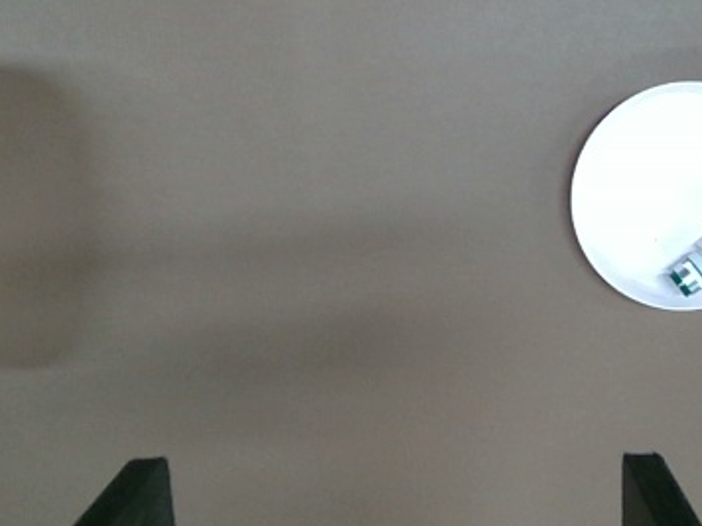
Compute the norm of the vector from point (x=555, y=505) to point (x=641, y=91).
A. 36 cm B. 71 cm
A
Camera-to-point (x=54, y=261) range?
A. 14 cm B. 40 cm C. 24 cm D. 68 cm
D
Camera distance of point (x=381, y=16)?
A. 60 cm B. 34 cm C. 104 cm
A
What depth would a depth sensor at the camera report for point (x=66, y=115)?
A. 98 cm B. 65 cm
B
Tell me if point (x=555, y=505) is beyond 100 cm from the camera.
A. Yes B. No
B
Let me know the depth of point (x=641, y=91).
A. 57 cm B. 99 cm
A
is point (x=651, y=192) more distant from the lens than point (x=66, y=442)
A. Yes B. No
B
